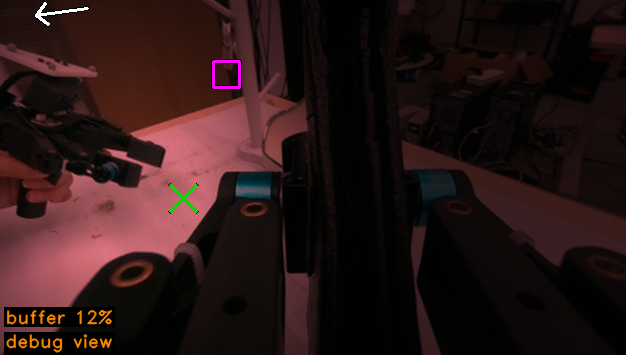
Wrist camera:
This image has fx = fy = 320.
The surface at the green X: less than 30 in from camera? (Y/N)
Y.
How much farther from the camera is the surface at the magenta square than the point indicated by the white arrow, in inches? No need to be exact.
Approximately 19 in.
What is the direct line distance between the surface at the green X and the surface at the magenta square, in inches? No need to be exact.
Approximately 69 in.
